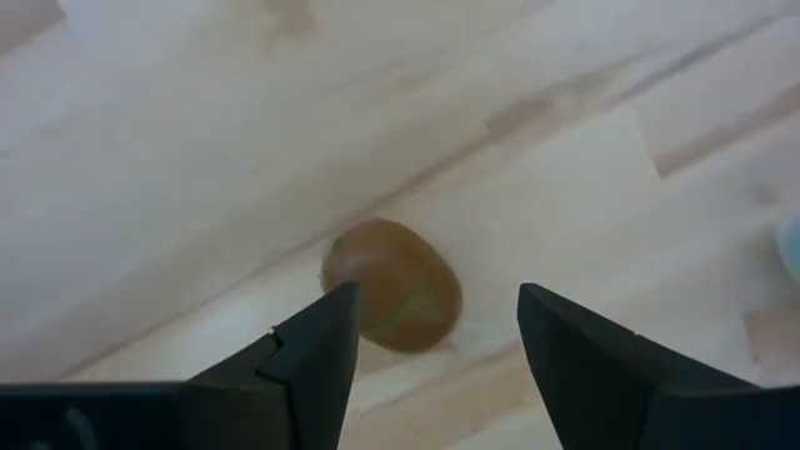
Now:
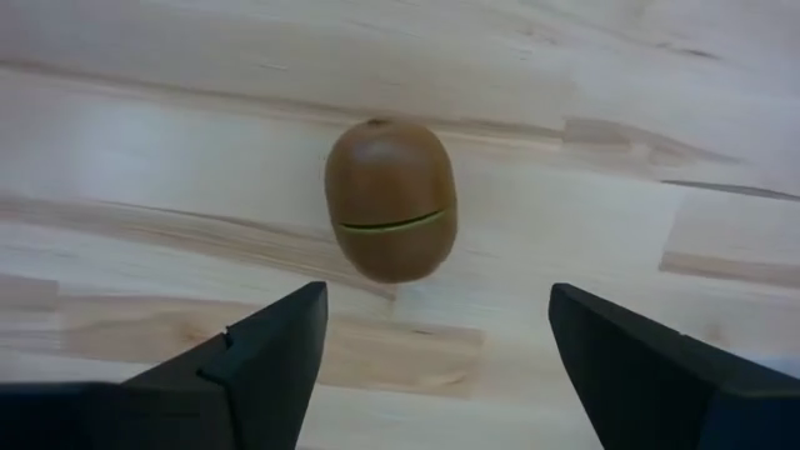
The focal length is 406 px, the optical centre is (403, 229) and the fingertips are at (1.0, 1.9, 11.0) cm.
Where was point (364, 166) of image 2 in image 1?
[350, 278]
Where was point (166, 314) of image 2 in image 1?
out of view
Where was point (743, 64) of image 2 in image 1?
out of view
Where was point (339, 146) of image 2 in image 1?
[325, 273]
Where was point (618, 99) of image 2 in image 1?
[515, 77]
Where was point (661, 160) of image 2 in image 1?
[589, 95]
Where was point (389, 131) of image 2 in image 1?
[350, 245]
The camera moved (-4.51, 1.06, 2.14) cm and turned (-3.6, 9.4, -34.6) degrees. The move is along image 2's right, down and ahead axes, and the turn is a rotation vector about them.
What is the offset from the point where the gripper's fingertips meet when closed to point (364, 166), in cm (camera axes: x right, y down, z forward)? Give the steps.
Match in image 1: (350, 278)
Lens distortion: small
Corrected for the turn = (350, 278) rotated by (3.6, -9.4, 34.6) degrees = (273, 195)
Disparity in x = 273 − 364 = -91 px
Pixels from centre = 273 − 403 = -130 px
Depth = (focal length × move right − pixels from centre × move ahead) ÷ disparity = (406 × (-4.51) − (-130) × 2.14) ÷ (-91) = (-1831.06 − (-278.2)) ÷ (-91) = -1552.86 ÷ (-91) = 17.1 cm
Right of the camera = (x − centre x) × depth ÷ focal length = (364 − 403) × 17.1 ÷ 406 = -1.6 cm
Down from the camera = (y − centre y) × depth ÷ focal length = (166 − 229) × 17.1 ÷ 406 = -2.7 cm
From the fingertips = (right, down, depth) − fingertips = (-1.6, -2.7, 17.1) − (1.0, 1.9, 11.0) = (-2.6, -4.6, 6.1) cm
If I closed now, would that point be between the fingertips? no
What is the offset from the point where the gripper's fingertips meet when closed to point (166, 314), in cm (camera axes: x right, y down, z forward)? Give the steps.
Match in image 1: out of view, so can't triangulate
Depth by eye ≈ 22.9 cm
Right of the camera ≈ -13.5 cm
Down from the camera ≈ 4.9 cm
From the fingertips = (right, down, depth) − fingertips = (-13.5, 4.9, 22.9) − (1.0, 1.9, 11.0) = (-14.5, 3.0, 11.9) cm
If I closed now, would that point be between the fingertips? no
